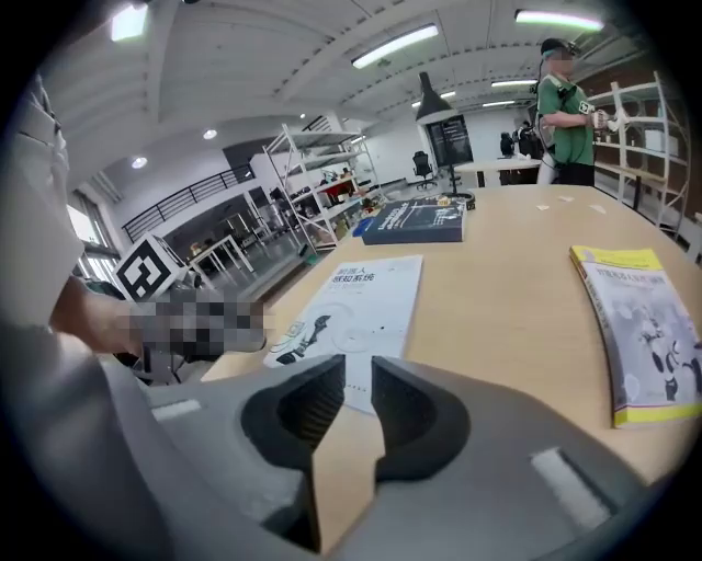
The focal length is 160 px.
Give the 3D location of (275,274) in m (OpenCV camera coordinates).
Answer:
(-1.147, 0.013, 2.269)

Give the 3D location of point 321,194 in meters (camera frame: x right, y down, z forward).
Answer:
(-1.032, -2.439, 4.803)

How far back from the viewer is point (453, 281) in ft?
0.739

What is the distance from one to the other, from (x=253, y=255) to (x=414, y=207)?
14.108 ft

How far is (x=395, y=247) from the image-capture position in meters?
0.382

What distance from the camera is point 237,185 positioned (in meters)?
5.643

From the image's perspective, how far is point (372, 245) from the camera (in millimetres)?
433

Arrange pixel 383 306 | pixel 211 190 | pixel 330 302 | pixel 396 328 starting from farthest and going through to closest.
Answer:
pixel 211 190 → pixel 330 302 → pixel 383 306 → pixel 396 328

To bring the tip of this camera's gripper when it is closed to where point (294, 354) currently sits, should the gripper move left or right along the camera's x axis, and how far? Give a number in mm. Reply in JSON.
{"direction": "left", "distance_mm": 72}

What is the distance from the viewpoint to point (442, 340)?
0.160 metres

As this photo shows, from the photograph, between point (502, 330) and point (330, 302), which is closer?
point (502, 330)

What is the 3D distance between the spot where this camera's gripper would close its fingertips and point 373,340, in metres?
0.079

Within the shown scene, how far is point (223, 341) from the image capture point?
0.145m

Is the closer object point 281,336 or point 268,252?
point 281,336

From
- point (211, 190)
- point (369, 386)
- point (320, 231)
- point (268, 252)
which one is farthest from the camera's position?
point (211, 190)

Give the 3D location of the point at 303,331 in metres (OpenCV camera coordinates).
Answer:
(-0.076, 0.085, 0.230)

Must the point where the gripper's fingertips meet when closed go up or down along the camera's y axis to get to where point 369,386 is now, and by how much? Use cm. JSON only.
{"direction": "down", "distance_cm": 5.1}

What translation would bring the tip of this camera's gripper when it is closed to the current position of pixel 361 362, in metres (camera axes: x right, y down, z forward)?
(0.013, 0.037, 0.051)

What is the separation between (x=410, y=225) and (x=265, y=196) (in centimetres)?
837.7

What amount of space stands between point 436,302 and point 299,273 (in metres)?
2.202

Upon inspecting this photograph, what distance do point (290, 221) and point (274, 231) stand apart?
2.486 ft

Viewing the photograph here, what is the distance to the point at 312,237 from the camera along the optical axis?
2.758 metres

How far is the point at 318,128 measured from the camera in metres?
5.186

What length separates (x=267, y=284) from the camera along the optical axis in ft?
6.799

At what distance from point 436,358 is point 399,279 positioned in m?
0.134

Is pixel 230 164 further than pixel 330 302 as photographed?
Yes

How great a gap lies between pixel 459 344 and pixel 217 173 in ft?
27.811
